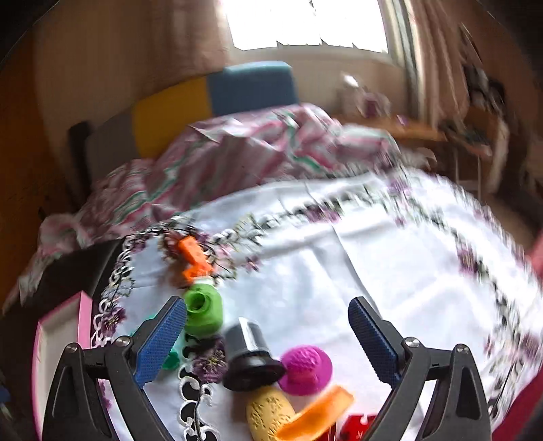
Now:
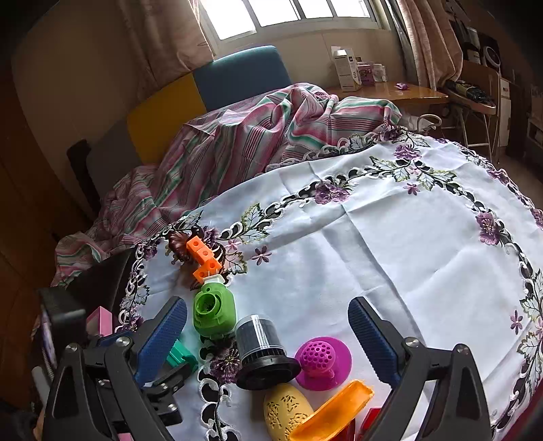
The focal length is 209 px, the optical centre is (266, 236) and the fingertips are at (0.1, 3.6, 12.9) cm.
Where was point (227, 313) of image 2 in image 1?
[215, 314]
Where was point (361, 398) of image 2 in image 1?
[344, 402]
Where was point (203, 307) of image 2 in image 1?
[192, 306]
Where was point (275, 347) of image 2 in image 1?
[263, 350]
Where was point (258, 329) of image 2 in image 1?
[246, 332]
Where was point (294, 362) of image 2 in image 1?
[281, 365]
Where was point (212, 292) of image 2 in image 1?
[202, 292]
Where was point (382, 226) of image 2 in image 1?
[369, 251]
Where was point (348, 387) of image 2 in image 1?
[330, 392]
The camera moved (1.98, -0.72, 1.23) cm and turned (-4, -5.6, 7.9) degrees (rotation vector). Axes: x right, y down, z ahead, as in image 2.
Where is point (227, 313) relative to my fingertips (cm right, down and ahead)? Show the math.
Same point in image 1: (215, 314)
Lens distortion: small
Without the rotation = (215, 314) rotated by (4, 5.6, -7.9) degrees = (247, 301)
Disparity in x = 247 - 227 = 20 px
Pixels from centre = 247 - 266 = -19 px
Depth = (focal length × move right - pixels from centre × move ahead) / disparity = (209 × 1.98 - (-19) × 1.23) / 20 = (413.82 - (-23.37)) / 20 = 437.19 / 20 = 21.9 cm
Right of the camera ≈ -4.4 cm
Down from the camera ≈ 8.6 cm
From the fingertips = (right, down, depth) - fingertips = (-4.4, 8.6, 21.9) - (0.1, 3.6, 12.9) = (-4.5, 5.0, 9.0) cm
If I closed now, would that point be between the fingertips? no
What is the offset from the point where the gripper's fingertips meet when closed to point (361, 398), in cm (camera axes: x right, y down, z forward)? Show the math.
Same point in image 1: (344, 402)
Lens distortion: too large to triangulate
Depth ≈ 11.4 cm
Right of the camera ≈ 7.5 cm
Down from the camera ≈ 12.7 cm
From the fingertips = (right, down, depth) - fingertips = (7.5, 12.7, 11.4) - (0.1, 3.6, 12.9) = (7.4, 9.1, -1.5) cm
If I closed now, would that point be between the fingertips? no
